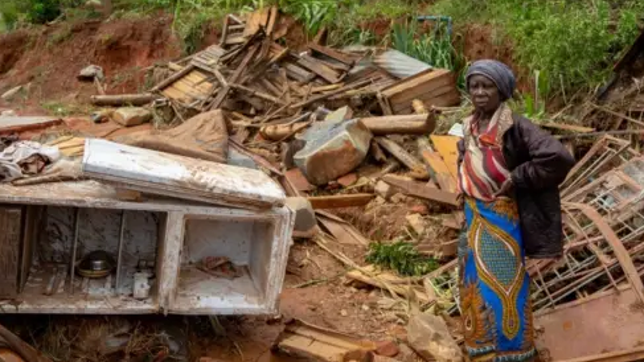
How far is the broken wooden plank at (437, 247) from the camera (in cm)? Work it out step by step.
Edge pixels: (415, 248), (458, 242)
True span ~ 37.1 cm
Span in pixels = sqrt((458 - 415)**2 + (248 - 242)**2) = 43 px
Focal length ~ 700 px
Distance = focal length * true span / span in pixels = 700 * 37.1 / 43 = 604.0 cm
